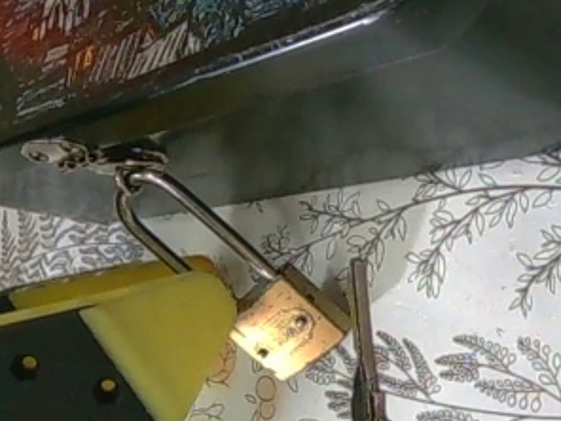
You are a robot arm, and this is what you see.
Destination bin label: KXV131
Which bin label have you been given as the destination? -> KXV131
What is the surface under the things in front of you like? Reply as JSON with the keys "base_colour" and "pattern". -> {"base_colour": "white", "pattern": "leafy branches"}
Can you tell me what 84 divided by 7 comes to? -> 84 divided by 7 is 12.
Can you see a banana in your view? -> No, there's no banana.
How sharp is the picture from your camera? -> The picture is rather soft and low in detail, with a hazy look in places.
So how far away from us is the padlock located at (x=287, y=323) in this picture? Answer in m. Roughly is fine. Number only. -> 0.20
